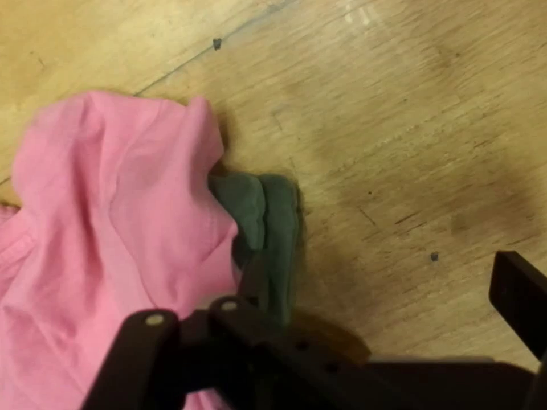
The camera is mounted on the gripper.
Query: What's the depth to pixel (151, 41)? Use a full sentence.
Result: Pixel (151, 41) appears at a camera distance of 20.6 centimeters.
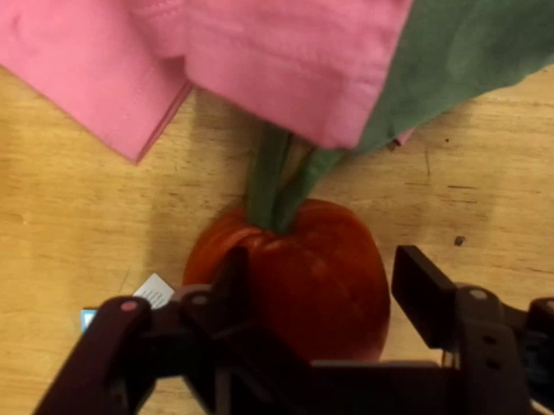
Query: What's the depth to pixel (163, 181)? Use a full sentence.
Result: Pixel (163, 181) appears at a camera distance of 18.6 centimeters.
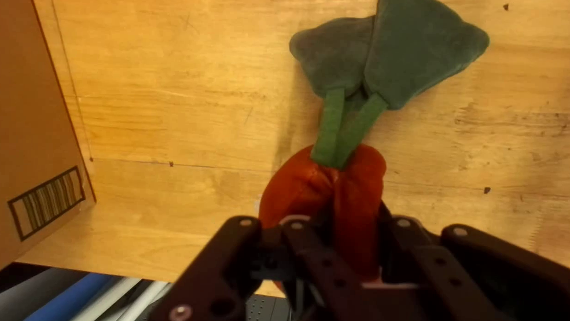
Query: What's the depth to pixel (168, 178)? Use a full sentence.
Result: Pixel (168, 178) appears at a camera distance of 34.2 centimeters.
